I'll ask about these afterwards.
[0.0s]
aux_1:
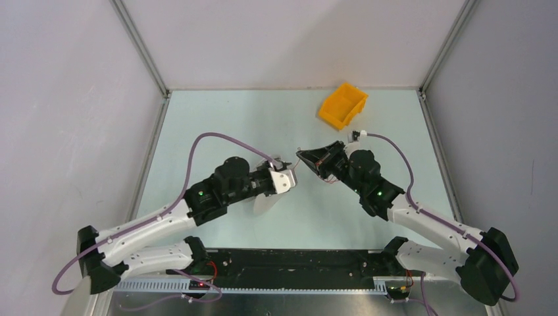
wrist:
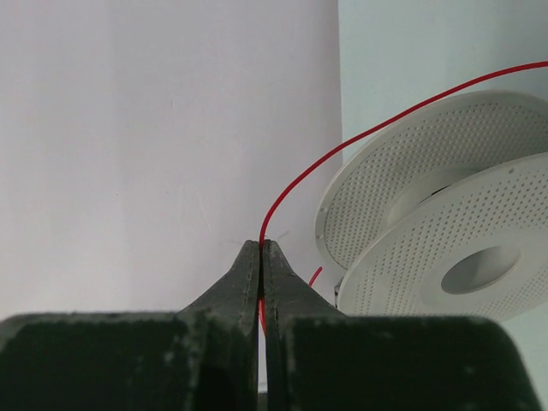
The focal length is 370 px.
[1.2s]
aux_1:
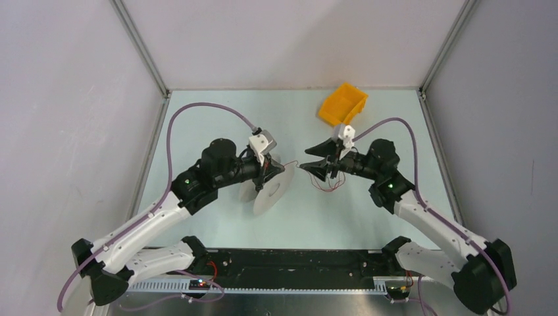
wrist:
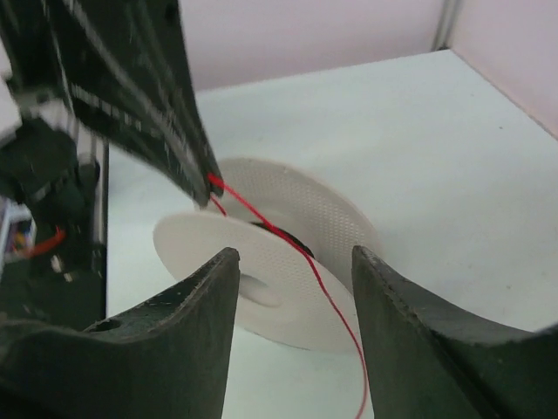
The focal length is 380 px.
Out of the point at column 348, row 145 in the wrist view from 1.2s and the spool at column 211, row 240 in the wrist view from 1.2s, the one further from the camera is the point at column 348, row 145 in the wrist view from 1.2s.
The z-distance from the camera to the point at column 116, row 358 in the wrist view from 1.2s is 4.9cm.
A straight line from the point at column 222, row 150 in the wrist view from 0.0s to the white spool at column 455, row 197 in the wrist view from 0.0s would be 60.7cm long.
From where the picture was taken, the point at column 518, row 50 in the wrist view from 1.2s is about 64.8cm away.
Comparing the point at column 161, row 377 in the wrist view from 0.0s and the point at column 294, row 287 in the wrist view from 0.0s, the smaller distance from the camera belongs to the point at column 161, row 377 in the wrist view from 0.0s.
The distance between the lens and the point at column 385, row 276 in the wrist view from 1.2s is 10.7cm.
